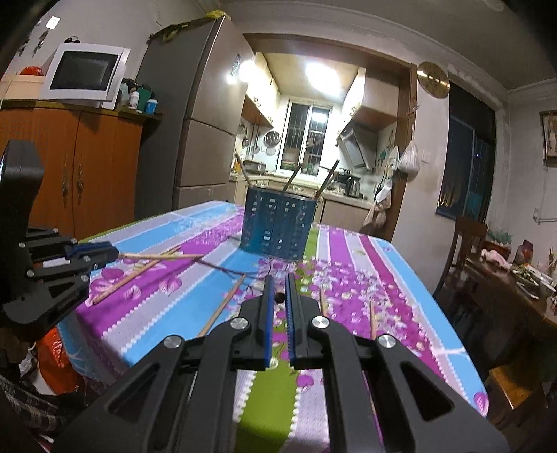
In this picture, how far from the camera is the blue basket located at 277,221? 17.5 inches.
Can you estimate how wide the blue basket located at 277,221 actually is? 5.7 inches.
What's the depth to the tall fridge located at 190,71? 32.4 inches.
